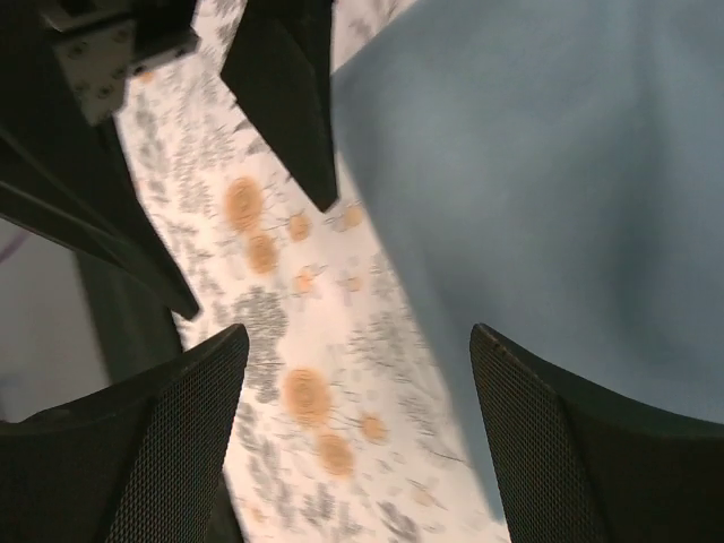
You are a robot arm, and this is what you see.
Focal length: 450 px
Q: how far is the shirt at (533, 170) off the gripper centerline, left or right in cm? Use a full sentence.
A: In the left-right direction, the shirt at (533, 170) is displaced from the claw by 8 cm right.
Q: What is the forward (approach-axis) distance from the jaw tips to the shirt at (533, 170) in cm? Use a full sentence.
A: Measured along the approach axis, the fingertips are short of the shirt at (533, 170) by 10 cm.
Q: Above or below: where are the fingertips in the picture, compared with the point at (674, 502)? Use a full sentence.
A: The fingertips appear above the point at (674, 502) in the picture.
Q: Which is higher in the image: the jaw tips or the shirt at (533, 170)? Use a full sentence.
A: The shirt at (533, 170) is higher in the image.
